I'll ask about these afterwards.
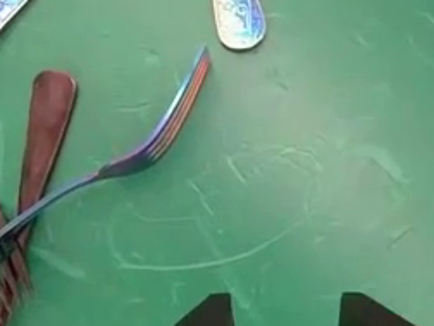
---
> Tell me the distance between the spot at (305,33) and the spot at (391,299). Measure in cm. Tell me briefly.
Close to 11.6 cm.
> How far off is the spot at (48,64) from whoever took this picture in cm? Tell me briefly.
Depth: 24.8 cm.
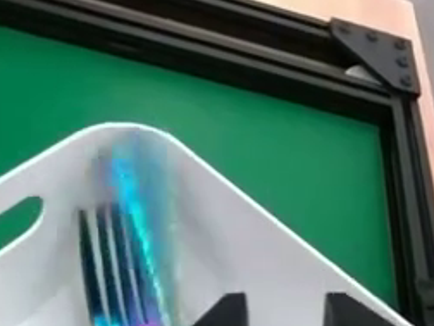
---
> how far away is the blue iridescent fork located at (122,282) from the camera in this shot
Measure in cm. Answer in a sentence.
It's 19.9 cm away.
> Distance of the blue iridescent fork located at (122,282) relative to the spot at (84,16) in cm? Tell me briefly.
Close to 19.5 cm.
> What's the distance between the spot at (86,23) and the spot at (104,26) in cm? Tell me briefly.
About 1.0 cm, straight-line.
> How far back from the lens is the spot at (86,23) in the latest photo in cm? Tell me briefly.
About 33.7 cm from the camera.
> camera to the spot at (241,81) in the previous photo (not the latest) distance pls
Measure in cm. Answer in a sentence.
The depth is 24.0 cm.
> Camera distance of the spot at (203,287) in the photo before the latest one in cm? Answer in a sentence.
It's about 22.8 cm away.
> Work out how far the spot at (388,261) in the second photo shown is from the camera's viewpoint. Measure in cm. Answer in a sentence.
That's 29.1 cm.
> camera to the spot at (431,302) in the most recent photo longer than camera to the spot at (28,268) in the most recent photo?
Yes
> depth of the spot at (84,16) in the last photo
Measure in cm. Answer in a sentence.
The depth is 33.9 cm.
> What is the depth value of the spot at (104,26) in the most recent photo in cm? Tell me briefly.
About 33.8 cm from the camera.
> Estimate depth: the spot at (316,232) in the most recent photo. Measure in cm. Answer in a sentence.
It's about 29.4 cm away.
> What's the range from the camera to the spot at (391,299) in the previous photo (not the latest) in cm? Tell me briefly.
22.1 cm or so.
